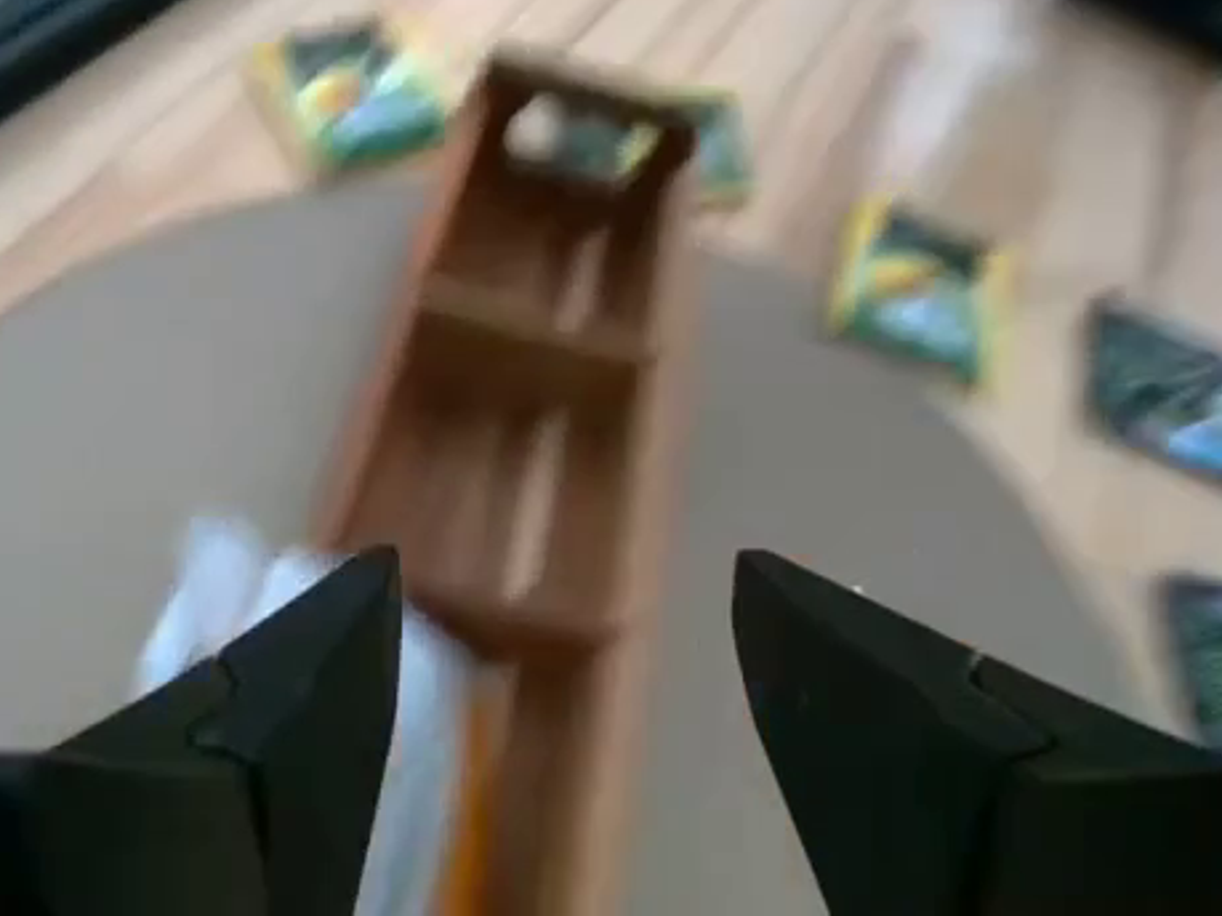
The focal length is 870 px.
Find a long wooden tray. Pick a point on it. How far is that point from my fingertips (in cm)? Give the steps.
Where the fingertips would meet: at (574, 595), depth ≈ 11.0 cm
Long wooden tray: at (501, 472), depth ≈ 24.9 cm
Forward = object depth − fingertip depth = 24.9 − 11.0 = 13.9 cm
Right of the fingertips ≈ -0.8 cm
Down from the fingertips ≈ -1.1 cm
Total distance = √(forward² + right² + down²) = √(13.9² + (-0.8)² + (-1.1)²) = 14.0 cm
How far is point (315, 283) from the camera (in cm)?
27.9
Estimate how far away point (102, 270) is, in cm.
26.8
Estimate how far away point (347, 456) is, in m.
0.198
